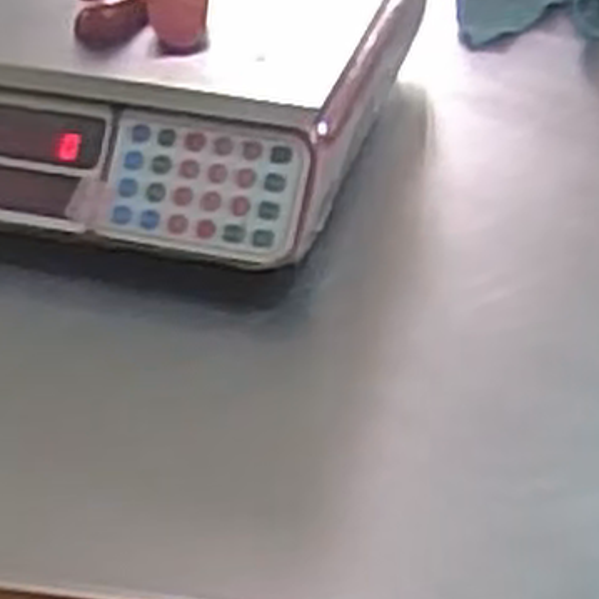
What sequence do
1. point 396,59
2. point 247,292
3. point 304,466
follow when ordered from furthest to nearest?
point 396,59 > point 247,292 > point 304,466

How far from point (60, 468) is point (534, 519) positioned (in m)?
0.289

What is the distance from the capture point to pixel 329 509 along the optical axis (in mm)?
751

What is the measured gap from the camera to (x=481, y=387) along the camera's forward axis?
2.625 ft

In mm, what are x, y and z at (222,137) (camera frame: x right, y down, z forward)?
(-48, -102, 849)

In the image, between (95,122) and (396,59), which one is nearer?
(95,122)

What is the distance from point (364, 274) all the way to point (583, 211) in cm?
15.5

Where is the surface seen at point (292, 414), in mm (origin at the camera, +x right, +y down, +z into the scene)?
(-4, 70, 810)

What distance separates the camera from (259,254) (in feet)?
2.753

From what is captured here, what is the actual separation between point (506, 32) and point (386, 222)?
0.249 m

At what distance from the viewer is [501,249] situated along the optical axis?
0.887 metres

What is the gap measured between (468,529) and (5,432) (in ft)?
0.994

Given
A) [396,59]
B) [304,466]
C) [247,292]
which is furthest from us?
[396,59]

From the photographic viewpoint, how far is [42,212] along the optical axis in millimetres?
881

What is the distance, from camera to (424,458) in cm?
76.4

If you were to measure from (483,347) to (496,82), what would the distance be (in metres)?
0.288

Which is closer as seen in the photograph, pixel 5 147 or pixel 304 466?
pixel 304 466

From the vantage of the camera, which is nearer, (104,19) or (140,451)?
(140,451)

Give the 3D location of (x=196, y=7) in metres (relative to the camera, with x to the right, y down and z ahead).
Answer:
(-0.068, -0.192, 0.888)

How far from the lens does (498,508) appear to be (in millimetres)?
727

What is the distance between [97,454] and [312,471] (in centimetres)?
13.7

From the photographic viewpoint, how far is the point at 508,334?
0.832 metres

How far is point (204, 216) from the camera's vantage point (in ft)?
2.801
